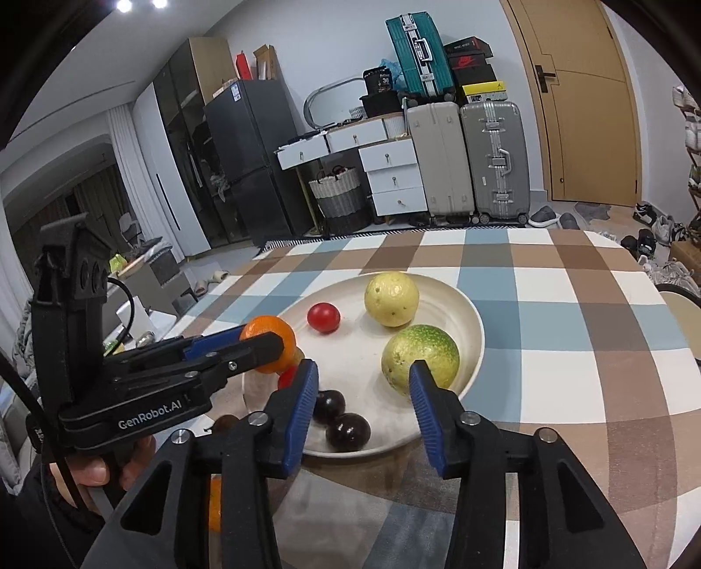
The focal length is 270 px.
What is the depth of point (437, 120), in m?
1.522
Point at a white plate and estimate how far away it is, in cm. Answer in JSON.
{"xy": [346, 356], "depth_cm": 24.2}
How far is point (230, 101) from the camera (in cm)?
191.8
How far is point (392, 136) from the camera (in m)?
1.777
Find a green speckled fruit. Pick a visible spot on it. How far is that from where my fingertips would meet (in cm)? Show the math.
Where the fingertips would meet: pixel (365, 376), depth ≈ 12.9 cm
Green speckled fruit: pixel (427, 342), depth ≈ 16.1 cm
Ahead = object depth - fingertip depth = 16.1 - 12.9 = 3.2 cm
Right of the fingertips ≈ 3.8 cm
Down from the fingertips ≈ -1.2 cm
Total distance = √(ahead² + right² + down²) = √(3.2² + 3.8² + (-1.2)²) = 5.1 cm
